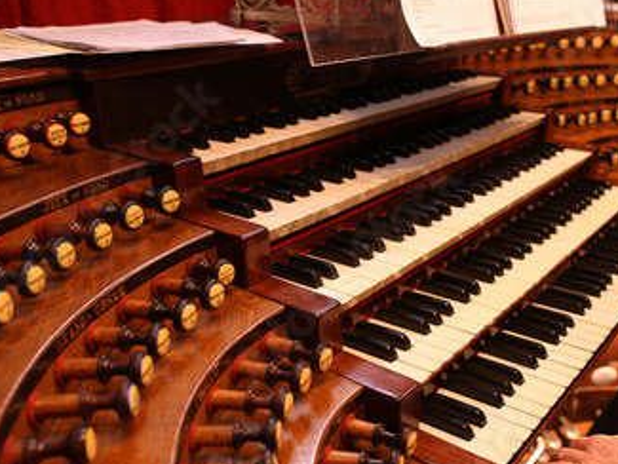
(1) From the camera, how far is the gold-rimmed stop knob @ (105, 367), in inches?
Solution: Estimated at 28.1 in.
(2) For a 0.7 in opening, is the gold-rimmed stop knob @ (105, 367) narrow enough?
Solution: no
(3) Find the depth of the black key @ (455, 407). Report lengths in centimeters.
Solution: 94.6 cm from the camera.
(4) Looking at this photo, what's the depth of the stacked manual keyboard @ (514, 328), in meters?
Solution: 1.134 m.
